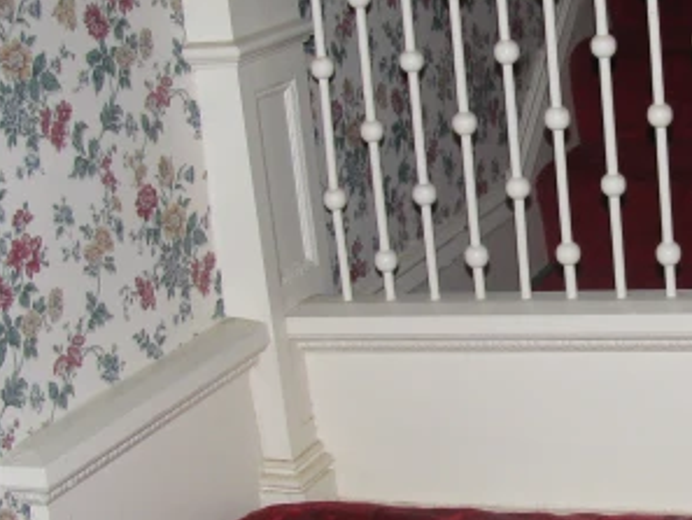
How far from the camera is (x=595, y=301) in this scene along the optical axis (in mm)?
2597

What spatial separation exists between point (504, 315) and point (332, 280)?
1.26 ft

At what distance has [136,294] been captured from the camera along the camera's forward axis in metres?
2.56

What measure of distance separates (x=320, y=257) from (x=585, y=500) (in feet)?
1.80

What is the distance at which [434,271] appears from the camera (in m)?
2.72

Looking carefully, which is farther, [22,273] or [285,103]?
[285,103]

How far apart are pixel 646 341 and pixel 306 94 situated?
2.14ft

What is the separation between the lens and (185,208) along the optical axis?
2.67 metres

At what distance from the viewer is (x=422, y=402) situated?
2.75m

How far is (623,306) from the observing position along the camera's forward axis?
256 cm

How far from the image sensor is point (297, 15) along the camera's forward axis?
2799 millimetres

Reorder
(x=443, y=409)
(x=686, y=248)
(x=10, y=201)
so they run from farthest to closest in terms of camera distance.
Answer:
1. (x=686, y=248)
2. (x=443, y=409)
3. (x=10, y=201)

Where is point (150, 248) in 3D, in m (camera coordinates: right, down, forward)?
(-0.26, -0.01, 2.60)

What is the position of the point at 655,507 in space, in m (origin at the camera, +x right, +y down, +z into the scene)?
(0.44, 0.35, 2.63)

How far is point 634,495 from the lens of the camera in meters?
2.64

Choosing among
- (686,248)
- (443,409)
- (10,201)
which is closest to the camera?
(10,201)

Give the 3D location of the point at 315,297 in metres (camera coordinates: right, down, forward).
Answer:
(-0.04, 0.06, 2.84)

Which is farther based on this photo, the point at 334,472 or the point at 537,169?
the point at 537,169

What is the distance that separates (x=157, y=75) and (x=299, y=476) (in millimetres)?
615

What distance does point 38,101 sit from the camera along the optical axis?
2.36m

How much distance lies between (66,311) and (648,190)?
1.51 m

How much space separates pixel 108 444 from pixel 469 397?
0.56 m
